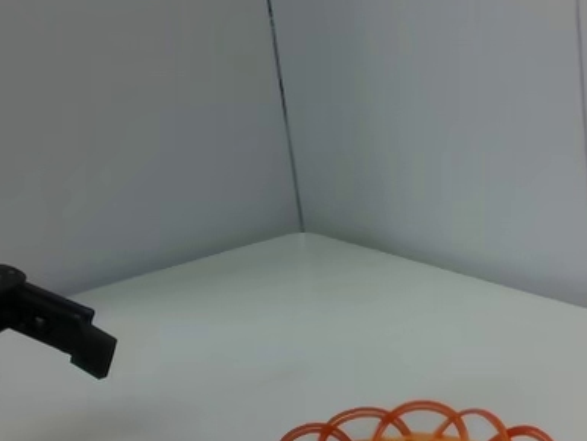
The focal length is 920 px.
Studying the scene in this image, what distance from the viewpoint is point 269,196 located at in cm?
96.9

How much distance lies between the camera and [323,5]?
0.851 metres

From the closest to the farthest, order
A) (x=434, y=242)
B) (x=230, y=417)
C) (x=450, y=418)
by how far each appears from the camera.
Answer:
1. (x=450, y=418)
2. (x=230, y=417)
3. (x=434, y=242)

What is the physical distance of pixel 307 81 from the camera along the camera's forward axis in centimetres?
90.9

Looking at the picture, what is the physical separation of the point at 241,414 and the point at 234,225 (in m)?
0.411

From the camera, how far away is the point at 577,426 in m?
0.488

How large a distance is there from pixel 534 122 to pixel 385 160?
19.2 centimetres

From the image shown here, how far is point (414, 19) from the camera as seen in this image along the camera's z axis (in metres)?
0.748

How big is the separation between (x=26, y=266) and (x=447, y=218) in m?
0.392

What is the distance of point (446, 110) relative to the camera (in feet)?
2.439

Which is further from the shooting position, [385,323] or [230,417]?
[385,323]

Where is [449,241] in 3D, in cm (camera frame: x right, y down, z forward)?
(13.2, 1.7, 78.4)

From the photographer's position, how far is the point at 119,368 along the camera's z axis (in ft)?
2.187

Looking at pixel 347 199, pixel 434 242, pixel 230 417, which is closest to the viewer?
pixel 230 417

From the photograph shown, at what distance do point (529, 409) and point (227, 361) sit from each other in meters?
0.223

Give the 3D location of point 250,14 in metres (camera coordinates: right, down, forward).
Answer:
(-0.043, -0.206, 0.923)

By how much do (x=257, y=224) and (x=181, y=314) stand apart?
0.220 meters

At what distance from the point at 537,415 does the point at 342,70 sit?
433mm

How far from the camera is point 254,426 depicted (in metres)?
0.541

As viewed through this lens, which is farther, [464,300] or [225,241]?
[225,241]

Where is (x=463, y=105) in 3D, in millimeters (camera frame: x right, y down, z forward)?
(132, -90, 725)

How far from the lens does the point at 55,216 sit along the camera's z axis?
0.864 metres
